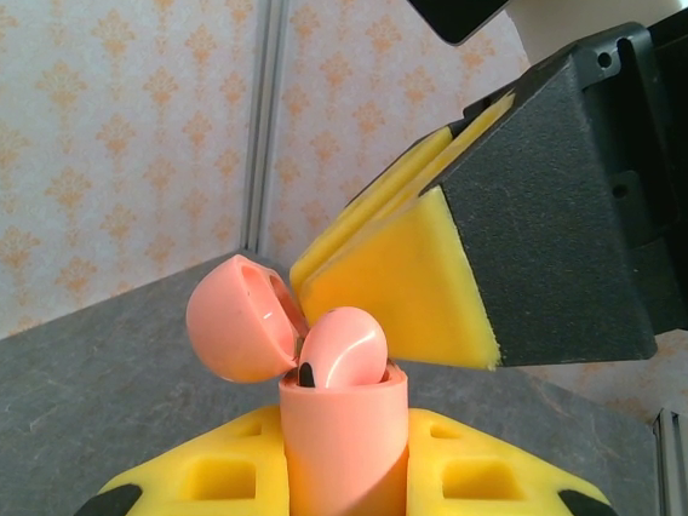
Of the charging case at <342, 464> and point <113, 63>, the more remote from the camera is point <113, 63>.
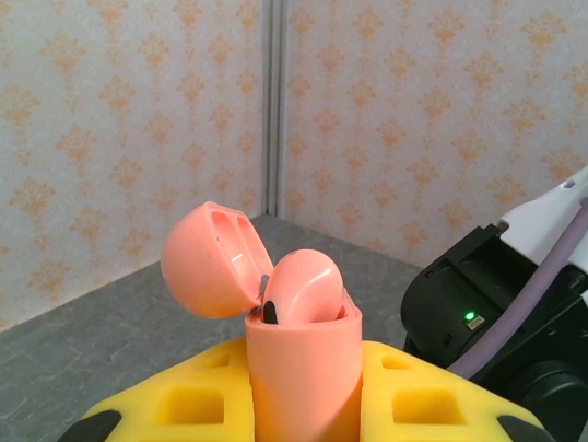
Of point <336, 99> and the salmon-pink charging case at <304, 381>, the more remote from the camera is point <336, 99>.
